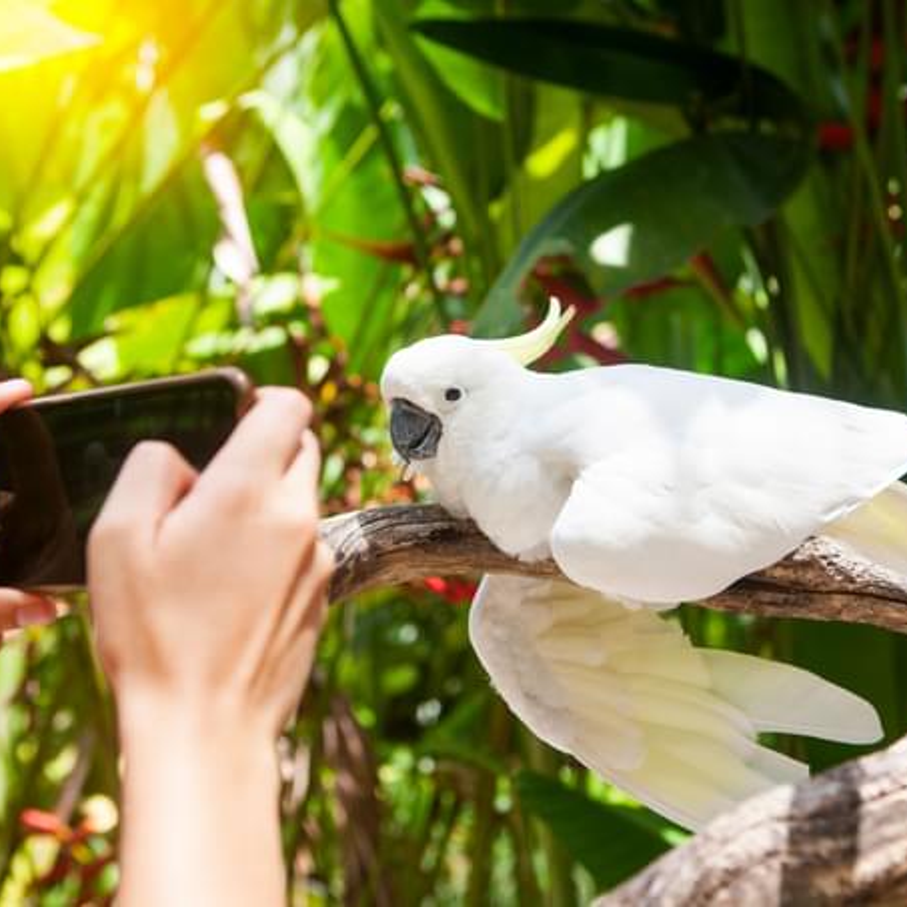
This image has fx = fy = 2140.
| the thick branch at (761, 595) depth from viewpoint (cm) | 120.6 |
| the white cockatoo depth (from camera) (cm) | 109.6 |
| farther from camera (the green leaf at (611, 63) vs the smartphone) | green leaf |
